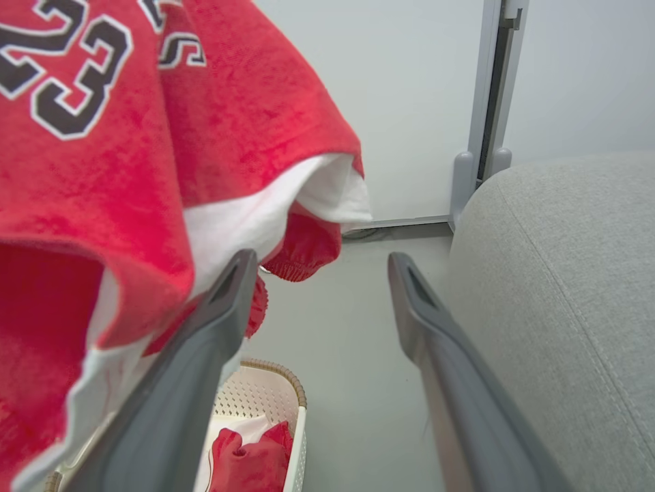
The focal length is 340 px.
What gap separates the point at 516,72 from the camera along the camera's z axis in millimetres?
624

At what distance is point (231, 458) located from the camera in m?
0.38

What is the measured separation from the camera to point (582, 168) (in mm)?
397

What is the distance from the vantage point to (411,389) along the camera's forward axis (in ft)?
1.88

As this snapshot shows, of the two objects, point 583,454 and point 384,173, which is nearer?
point 583,454

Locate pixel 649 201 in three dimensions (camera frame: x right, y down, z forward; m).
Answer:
(0.315, -0.044, 0.313)

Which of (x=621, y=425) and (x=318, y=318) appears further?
(x=318, y=318)

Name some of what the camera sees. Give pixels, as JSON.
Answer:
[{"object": "basket", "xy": [293, 395]}, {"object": "jersey", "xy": [61, 171]}]

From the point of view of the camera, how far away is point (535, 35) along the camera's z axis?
1.912 feet

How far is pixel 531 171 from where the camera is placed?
0.42m

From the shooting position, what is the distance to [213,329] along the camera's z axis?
7.5cm

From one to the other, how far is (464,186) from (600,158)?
0.36 meters

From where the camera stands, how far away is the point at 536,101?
654 millimetres

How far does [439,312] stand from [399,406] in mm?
545

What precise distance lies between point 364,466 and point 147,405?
53.0cm

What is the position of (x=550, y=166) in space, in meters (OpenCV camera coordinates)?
(0.287, -0.102, 0.422)

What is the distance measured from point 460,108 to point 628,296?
533 mm

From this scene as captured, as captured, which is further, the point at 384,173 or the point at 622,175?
the point at 384,173
